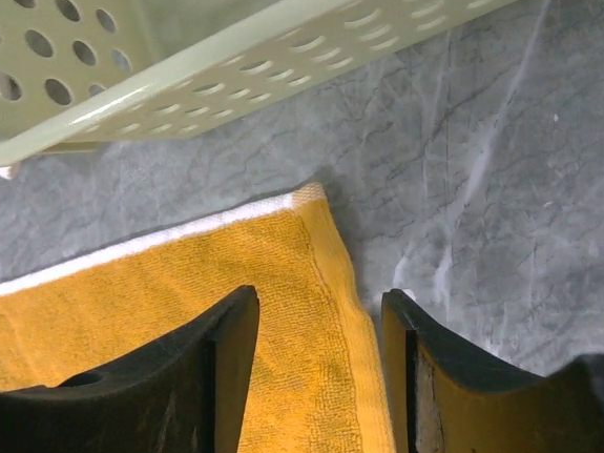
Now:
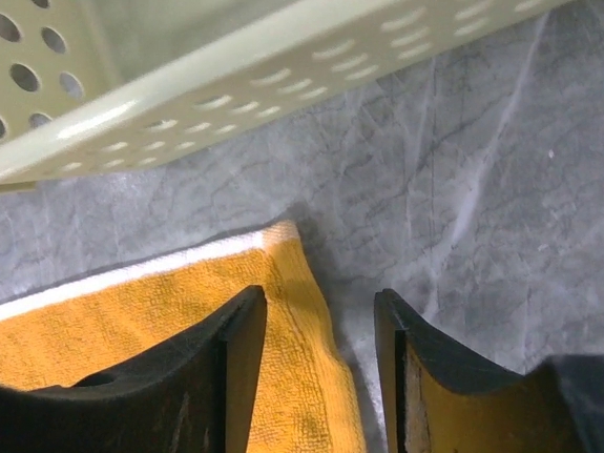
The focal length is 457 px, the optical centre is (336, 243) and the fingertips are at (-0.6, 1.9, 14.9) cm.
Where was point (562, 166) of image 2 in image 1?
[566, 129]
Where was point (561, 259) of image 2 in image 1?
[565, 214]
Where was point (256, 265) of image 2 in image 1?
[286, 224]
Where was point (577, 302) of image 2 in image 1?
[579, 254]
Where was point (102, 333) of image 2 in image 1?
[144, 290]
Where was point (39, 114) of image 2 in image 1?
[96, 85]
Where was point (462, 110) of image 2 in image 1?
[474, 80]
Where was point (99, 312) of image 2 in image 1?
[142, 271]
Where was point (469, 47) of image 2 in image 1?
[480, 21]
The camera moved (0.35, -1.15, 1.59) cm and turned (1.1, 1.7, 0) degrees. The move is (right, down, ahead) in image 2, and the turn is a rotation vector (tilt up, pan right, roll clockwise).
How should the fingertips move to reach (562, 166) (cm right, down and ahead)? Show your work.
In image 1: (566, 129)
Lens distortion: small
With the camera's turn undone = (566, 129) rotated by (-1.1, -1.7, 0) degrees = (548, 140)
Disparity in y = 140 - 166 = -26 px
Pixels from centre = 140 - 243 = -103 px
Depth = (focal length * move down - pixels from centre * move ahead) / disparity = (457 * (-1.15) - (-103) * 1.59) / (-26) = (-525.55 - (-163.77)) / (-26) = -361.78 / (-26) = 13.9 cm
Right of the camera = (x - centre x) * depth / focal length = (562 - 336) * 13.9 / 457 = 6.9 cm
Down from the camera = (y - centre y) * depth / focal length = (166 - 243) * 13.9 / 457 = -2.3 cm
Offset = (right, down, depth) - fingertips = (6.9, -2.3, 13.9) - (-0.6, 1.9, 14.9) = (7.5, -4.2, -1.0) cm
Between the fingers? no
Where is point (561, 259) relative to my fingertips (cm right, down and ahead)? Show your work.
In image 1: (565, 214)
Lens distortion: small
With the camera's turn undone = (565, 214) rotated by (-1.1, -1.7, 0) degrees = (548, 223)
Disparity in y = 223 - 259 = -36 px
Pixels from centre = 223 - 243 = -20 px
Depth = (focal length * move down - pixels from centre * move ahead) / disparity = (457 * (-1.15) - (-20) * 1.59) / (-36) = (-525.55 - (-31.8)) / (-36) = -493.75 / (-36) = 13.7 cm
Right of the camera = (x - centre x) * depth / focal length = (561 - 336) * 13.7 / 457 = 6.7 cm
Down from the camera = (y - centre y) * depth / focal length = (259 - 243) * 13.7 / 457 = 0.5 cm
Offset = (right, down, depth) - fingertips = (6.7, 0.5, 13.7) - (-0.6, 1.9, 14.9) = (7.3, -1.4, -1.2) cm
Between the fingers? no
